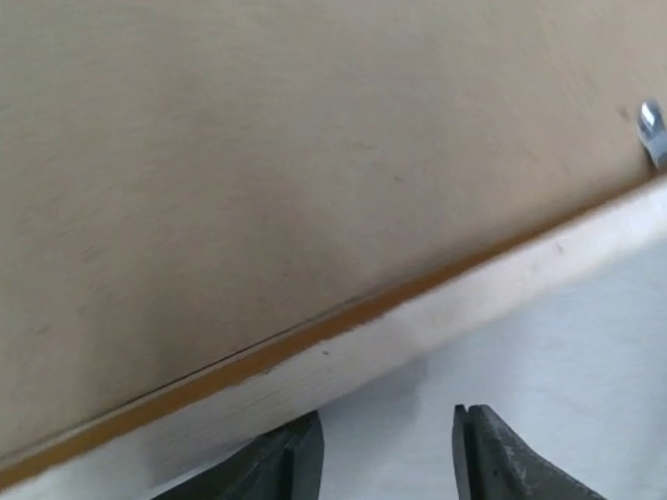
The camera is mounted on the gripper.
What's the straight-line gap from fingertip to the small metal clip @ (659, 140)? about 10.5 centimetres
